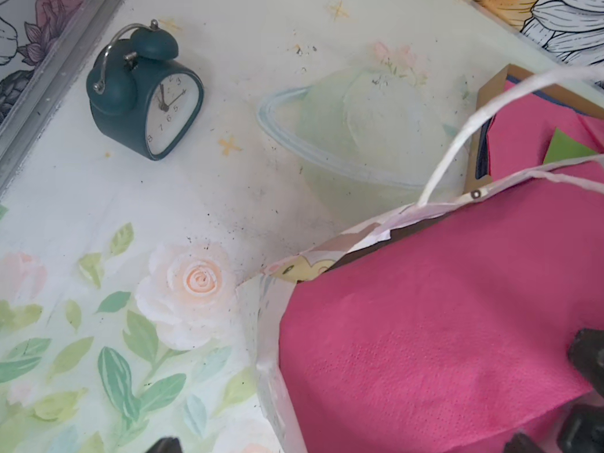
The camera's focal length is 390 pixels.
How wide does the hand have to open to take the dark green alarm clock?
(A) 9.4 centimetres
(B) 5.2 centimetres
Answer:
A
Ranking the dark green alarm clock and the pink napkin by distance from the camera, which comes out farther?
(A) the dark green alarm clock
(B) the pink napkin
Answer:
A
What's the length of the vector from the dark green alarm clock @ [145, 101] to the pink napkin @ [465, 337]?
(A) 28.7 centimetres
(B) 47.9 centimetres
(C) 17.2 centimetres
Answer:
A
